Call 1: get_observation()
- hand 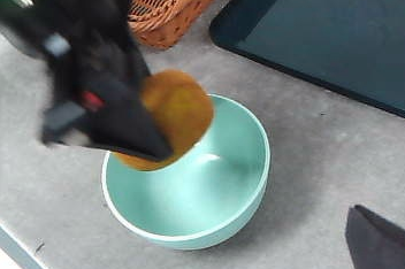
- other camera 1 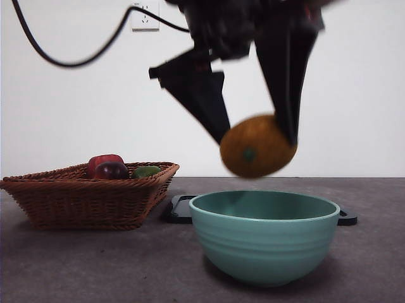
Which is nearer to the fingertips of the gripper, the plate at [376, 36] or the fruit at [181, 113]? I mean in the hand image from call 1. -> fruit
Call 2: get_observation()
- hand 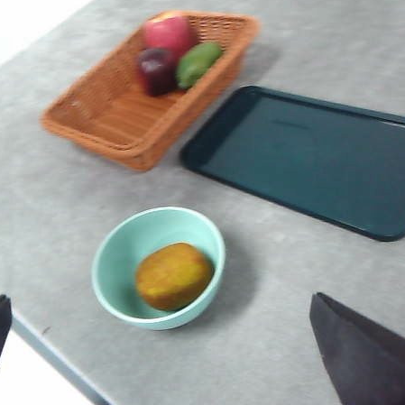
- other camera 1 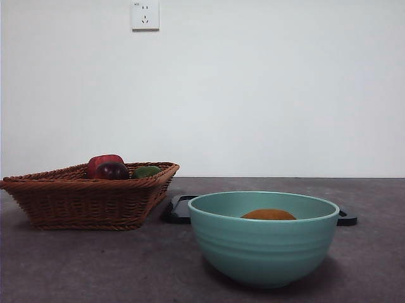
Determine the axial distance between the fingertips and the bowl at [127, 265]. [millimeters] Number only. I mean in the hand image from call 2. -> 252
